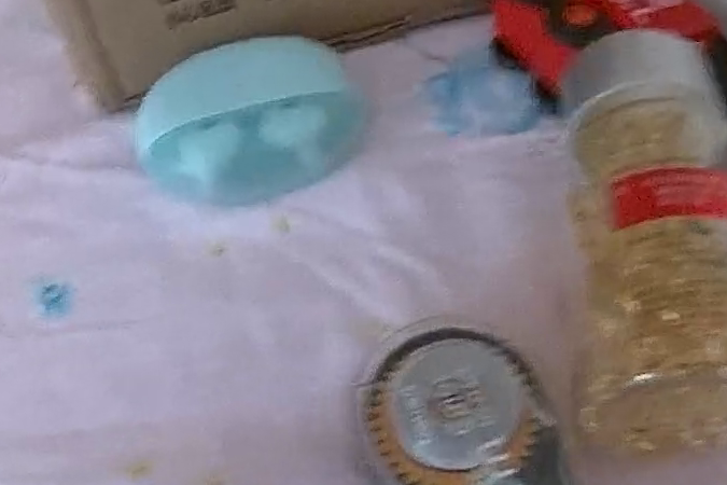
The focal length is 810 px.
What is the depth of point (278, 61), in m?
0.199
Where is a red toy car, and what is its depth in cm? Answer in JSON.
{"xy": [554, 5], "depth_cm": 20.0}
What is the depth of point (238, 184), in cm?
19.4
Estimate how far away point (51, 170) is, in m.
0.211
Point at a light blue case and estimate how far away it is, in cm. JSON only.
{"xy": [248, 122], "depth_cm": 19.1}
